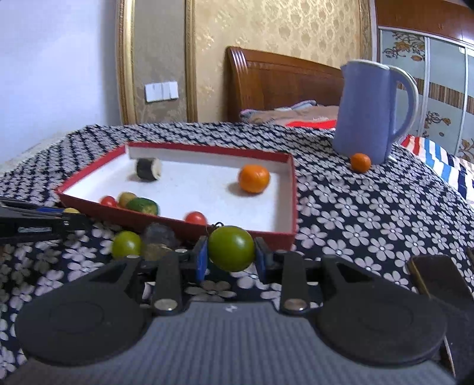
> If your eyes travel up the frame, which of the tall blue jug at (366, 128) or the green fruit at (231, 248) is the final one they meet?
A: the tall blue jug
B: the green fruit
A
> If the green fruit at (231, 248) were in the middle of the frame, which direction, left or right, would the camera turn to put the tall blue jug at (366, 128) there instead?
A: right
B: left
A
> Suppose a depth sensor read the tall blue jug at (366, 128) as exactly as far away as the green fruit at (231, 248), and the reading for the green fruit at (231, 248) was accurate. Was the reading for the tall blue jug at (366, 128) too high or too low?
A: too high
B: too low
B
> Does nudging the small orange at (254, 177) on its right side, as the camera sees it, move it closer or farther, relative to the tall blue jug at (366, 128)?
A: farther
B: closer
A
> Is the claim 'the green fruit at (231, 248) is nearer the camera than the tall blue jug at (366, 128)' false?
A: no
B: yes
A
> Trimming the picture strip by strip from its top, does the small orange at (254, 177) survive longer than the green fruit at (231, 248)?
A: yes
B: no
B
